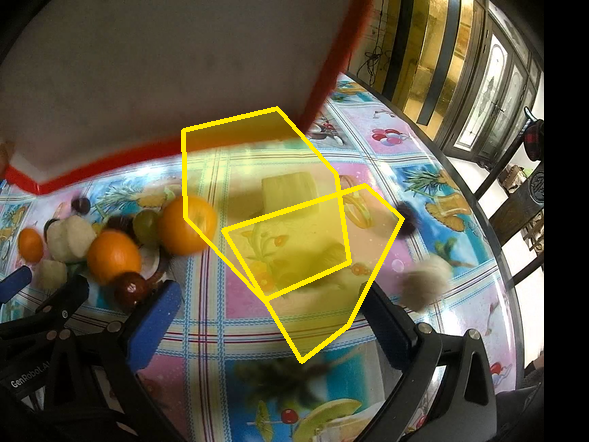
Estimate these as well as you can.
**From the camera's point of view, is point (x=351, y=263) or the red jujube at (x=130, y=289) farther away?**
point (x=351, y=263)

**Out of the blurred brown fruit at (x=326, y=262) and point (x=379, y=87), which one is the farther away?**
point (x=379, y=87)

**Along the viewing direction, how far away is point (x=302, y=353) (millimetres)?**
93

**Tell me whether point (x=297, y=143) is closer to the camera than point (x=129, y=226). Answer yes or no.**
No.

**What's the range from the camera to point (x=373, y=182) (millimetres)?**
167

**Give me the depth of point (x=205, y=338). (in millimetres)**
96

